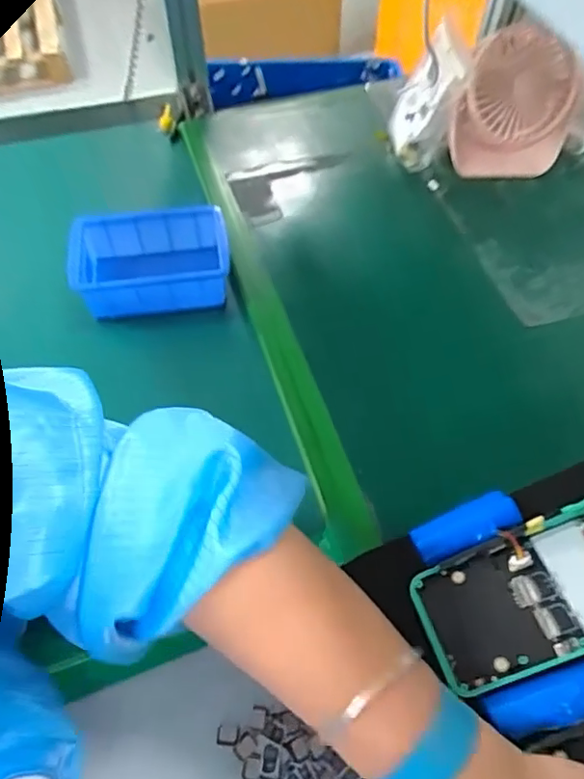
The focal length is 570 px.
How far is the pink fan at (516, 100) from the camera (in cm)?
60.2
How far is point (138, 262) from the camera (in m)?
0.54
